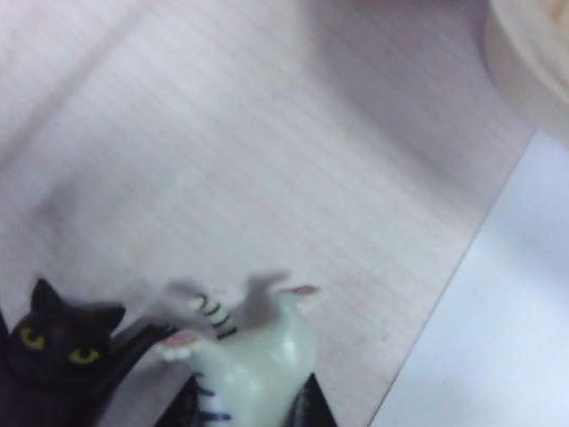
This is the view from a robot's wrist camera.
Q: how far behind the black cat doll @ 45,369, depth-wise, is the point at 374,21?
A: I'd say 0.8 inches.
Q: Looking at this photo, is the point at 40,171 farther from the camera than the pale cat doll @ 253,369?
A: Yes
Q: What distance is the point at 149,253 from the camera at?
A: 4.4 inches, roughly.
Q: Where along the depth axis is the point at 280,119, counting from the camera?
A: It's about 4.4 inches away.
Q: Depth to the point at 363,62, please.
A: The point at 363,62 sits about 4.4 inches away.
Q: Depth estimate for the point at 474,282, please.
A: That's 4.2 inches.
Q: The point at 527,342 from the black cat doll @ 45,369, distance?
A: It's about 3.8 inches.
